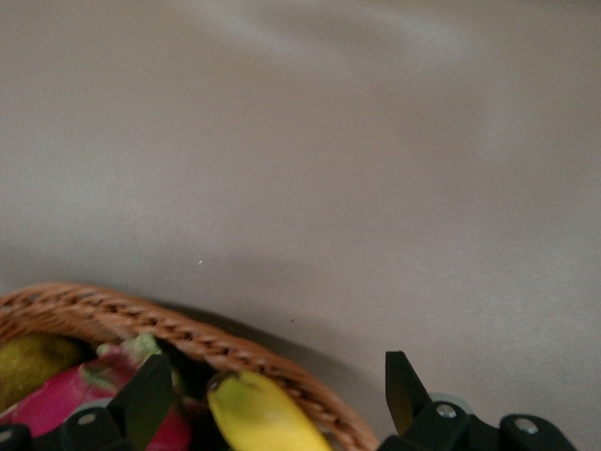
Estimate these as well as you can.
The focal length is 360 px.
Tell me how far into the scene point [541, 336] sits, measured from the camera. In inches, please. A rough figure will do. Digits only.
10
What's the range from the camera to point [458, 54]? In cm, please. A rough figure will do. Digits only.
29
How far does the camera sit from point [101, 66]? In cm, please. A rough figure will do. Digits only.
32
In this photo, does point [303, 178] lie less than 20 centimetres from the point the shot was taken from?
nope
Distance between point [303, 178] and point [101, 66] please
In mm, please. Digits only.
209
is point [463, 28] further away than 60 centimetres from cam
nope
